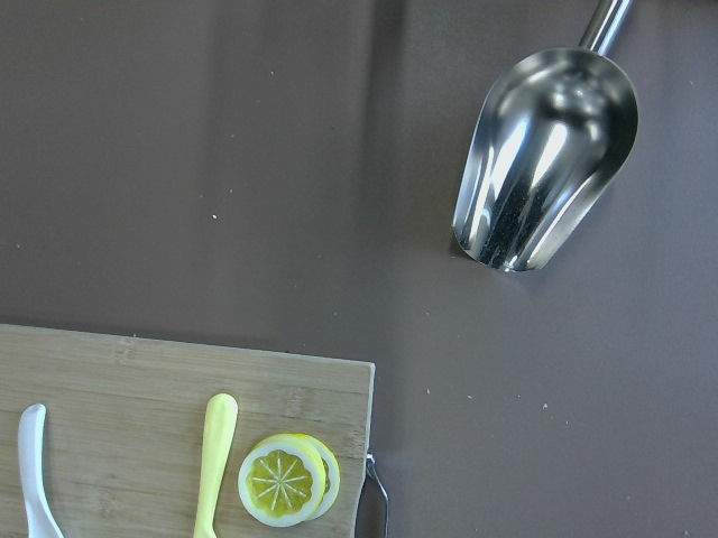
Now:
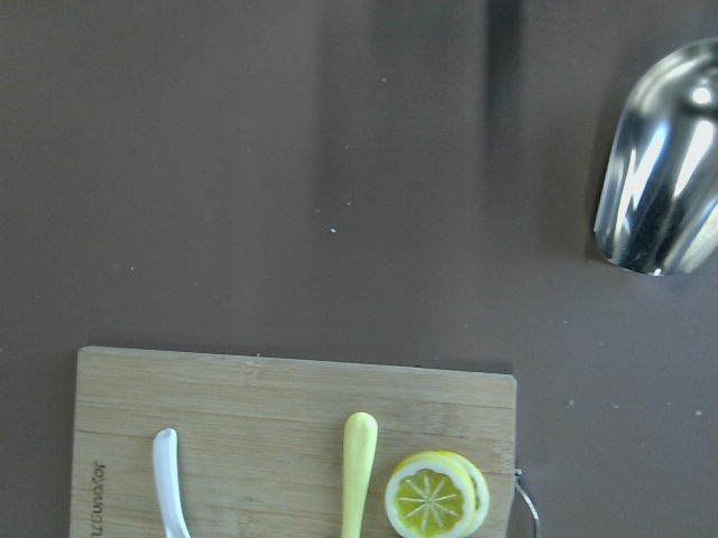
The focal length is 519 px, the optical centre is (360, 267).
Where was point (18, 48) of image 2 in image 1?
out of view
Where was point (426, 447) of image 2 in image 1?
[284, 430]
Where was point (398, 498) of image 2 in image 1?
[251, 478]
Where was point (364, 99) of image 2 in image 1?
[250, 89]
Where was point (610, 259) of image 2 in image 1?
[468, 252]
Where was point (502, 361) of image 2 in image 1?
[366, 349]
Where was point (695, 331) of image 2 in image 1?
[548, 327]
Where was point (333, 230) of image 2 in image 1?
[215, 216]
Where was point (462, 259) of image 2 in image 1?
[334, 249]
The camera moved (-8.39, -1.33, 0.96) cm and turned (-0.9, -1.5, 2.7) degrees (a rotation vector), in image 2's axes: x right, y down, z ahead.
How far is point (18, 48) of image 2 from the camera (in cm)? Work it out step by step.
In image 1: out of view, so can't triangulate
Depth by eye: about 44.0 cm
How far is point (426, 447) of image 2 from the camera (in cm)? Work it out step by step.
In image 1: (284, 430)
Lens distortion: small
Without the rotation = (284, 430) rotated by (0.9, 1.5, -2.7) degrees = (306, 424)
Parallax in x = 306 - 426 = -120 px
Pixels from centre = 306 - 360 = -54 px
Depth = (focal length * move right - pixels from centre * move ahead) / parallax = (519 * (-8.39) - (-54) * 0.96) / (-120) = (-4354.41 - (-51.84)) / (-120) = -4302.57 / (-120) = 35.9 cm
